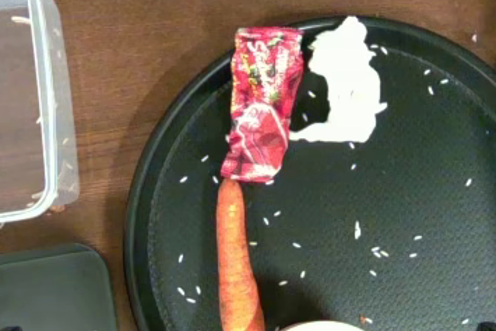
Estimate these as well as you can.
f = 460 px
the red wrapper long side ... 0.116 metres
distance between the red wrapper @ (x=267, y=62) and the round black tray @ (x=453, y=182) ... 0.186 metres
the red wrapper measured width ... 0.047 metres
